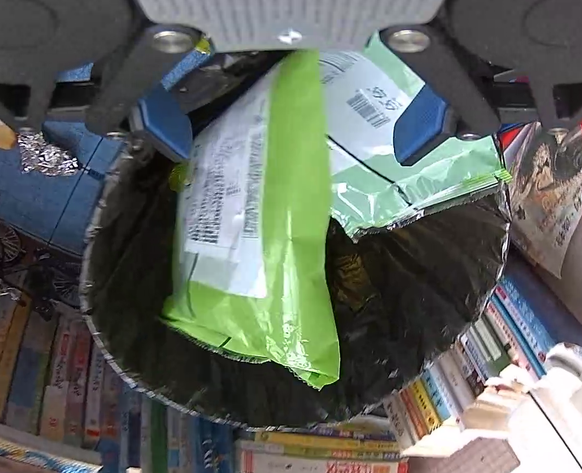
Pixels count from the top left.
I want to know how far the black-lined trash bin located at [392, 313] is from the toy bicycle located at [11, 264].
about 16in

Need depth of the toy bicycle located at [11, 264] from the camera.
about 15in

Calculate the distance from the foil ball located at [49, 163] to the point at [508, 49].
about 17in

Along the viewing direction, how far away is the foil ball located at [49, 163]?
about 15in

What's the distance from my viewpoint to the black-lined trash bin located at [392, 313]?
about 14in

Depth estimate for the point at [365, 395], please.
about 13in

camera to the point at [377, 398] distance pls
about 12in

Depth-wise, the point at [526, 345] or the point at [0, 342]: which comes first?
the point at [0, 342]

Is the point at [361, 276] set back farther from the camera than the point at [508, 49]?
yep

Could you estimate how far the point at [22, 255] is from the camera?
about 16in

